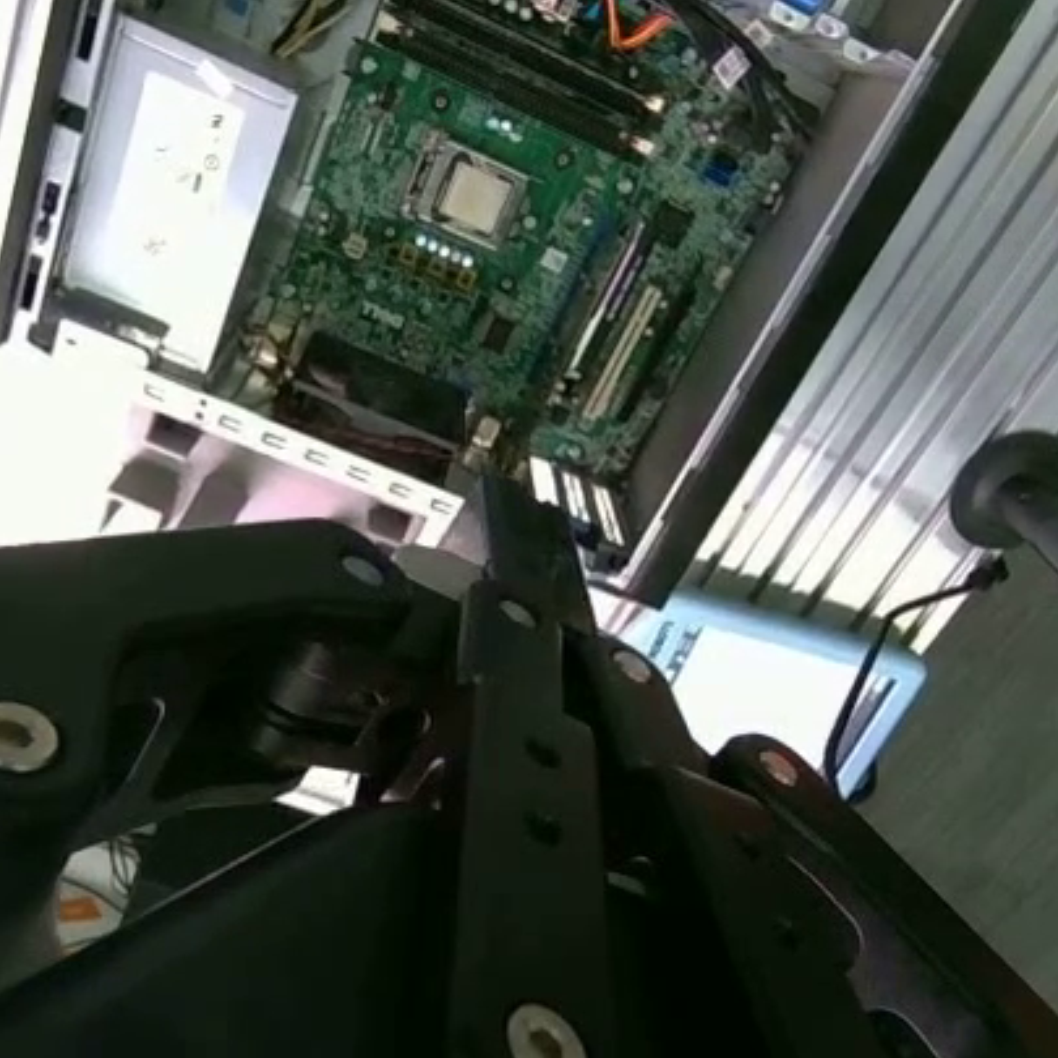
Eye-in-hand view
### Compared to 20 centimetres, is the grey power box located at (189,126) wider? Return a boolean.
False

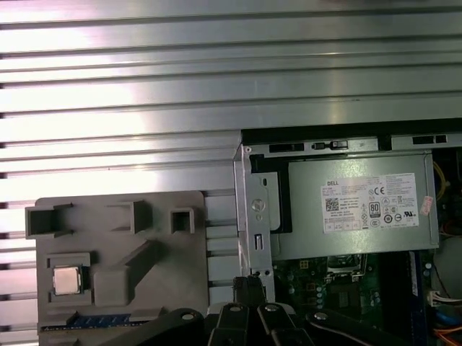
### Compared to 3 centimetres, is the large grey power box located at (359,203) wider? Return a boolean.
True

